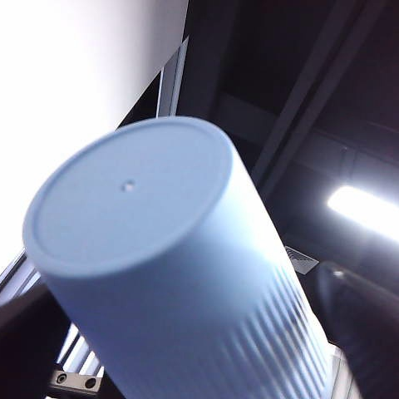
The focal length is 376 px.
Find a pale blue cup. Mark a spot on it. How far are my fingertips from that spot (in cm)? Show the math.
Where the fingertips would meet: at (199, 276), depth ~ 13.3 cm
Pale blue cup: at (170, 275), depth ~ 8.1 cm
Ahead = object depth - fingertip depth = 8.1 - 13.3 = -5.2 cm
Right of the fingertips ~ -0.6 cm
Down from the fingertips ~ -1.1 cm
Straight-line distance = sqrt(ahead**2 + right**2 + down**2) = sqrt((-5.2)**2 + (-0.6)**2 + (-1.1)**2) = 5.3 cm
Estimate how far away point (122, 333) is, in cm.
8.9
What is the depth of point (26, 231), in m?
0.09
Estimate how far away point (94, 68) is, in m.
0.97
